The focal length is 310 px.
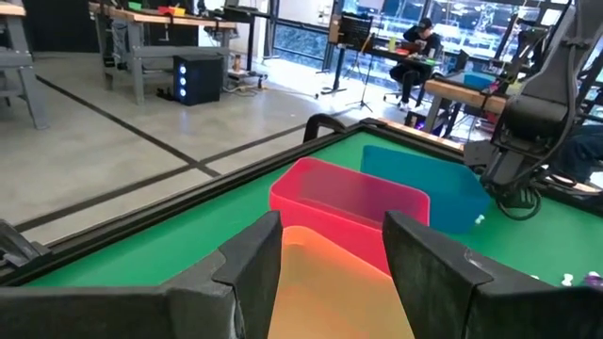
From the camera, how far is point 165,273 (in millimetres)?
324

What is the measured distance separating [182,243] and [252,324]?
33.2 centimetres

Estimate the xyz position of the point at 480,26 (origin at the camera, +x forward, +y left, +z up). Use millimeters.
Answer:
(3322, -1938, 1609)

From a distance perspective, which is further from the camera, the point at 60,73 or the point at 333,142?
the point at 60,73

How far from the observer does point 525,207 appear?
53.9 cm

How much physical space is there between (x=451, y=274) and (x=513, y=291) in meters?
0.012

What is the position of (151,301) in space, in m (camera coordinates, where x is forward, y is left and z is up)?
(0.036, 0.018, -0.015)

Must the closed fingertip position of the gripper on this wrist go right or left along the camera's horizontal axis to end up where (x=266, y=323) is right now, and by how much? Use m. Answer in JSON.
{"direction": "left", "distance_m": 0.021}

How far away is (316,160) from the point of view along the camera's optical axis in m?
0.465

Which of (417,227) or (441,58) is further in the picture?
(441,58)

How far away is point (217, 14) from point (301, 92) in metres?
1.339

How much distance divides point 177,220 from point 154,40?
283.5 centimetres

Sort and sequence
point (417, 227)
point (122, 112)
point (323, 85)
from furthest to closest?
point (323, 85) > point (122, 112) > point (417, 227)

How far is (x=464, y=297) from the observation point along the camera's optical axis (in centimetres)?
6.1

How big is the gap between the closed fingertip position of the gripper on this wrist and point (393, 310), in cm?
22.4

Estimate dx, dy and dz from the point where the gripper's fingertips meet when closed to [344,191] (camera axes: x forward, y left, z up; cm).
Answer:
(34.2, -5.0, -0.8)

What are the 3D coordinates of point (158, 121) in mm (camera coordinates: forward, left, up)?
(2540, 1213, 435)

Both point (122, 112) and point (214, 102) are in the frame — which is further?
point (214, 102)

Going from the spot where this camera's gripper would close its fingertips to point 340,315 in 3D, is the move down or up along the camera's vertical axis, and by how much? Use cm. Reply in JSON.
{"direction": "down", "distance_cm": 12.6}

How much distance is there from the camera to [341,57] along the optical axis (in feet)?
12.483

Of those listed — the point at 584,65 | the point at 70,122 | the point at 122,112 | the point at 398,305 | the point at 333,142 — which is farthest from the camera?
the point at 122,112

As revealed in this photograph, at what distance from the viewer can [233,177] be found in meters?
0.488

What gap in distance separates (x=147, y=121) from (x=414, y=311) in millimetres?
2768

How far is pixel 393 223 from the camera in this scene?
97 millimetres

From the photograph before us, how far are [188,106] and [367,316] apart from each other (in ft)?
9.955

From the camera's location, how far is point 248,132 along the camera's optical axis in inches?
103.67

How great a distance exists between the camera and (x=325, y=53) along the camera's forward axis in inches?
159.19
